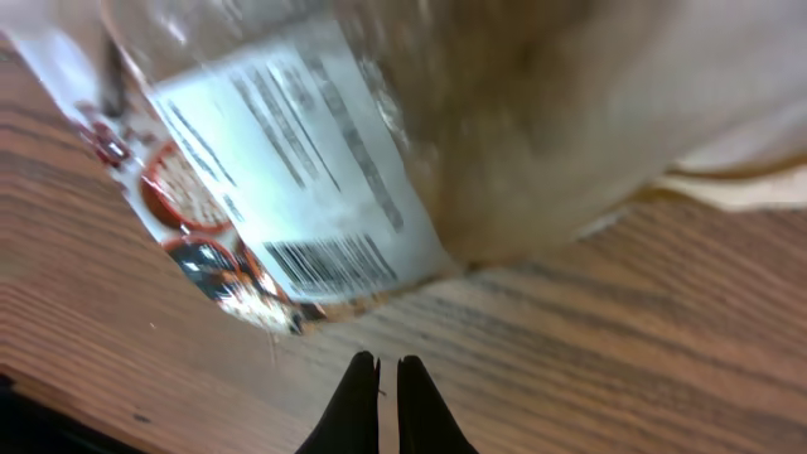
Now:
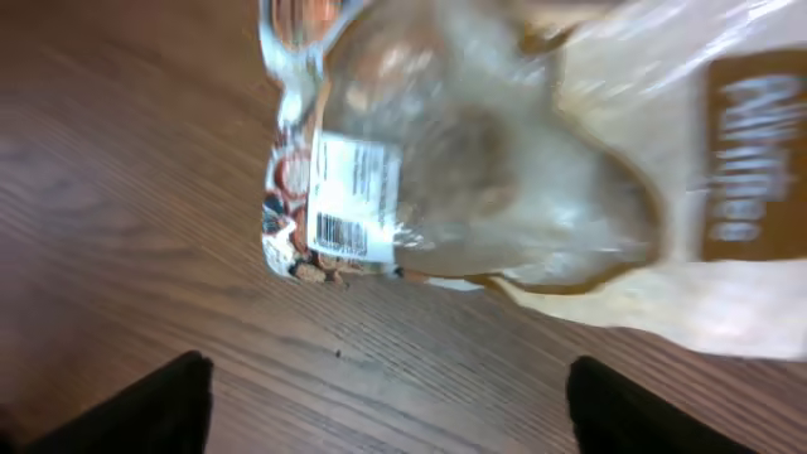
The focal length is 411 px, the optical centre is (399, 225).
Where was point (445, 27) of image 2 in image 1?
out of view
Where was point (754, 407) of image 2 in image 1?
out of view
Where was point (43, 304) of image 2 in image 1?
out of view
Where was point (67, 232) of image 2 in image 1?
out of view
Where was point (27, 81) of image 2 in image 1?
out of view
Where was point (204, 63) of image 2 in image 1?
out of view
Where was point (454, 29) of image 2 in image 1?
out of view
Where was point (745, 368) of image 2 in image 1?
out of view
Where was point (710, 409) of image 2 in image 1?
out of view
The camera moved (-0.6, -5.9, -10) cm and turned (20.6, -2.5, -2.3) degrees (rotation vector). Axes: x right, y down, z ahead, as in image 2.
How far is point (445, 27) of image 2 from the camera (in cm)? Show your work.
Match in image 1: out of view, so can't triangulate
Estimated depth ≈ 16.3 cm
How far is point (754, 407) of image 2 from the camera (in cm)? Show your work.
Match in image 1: out of view, so can't triangulate
Estimated depth ≈ 16.6 cm
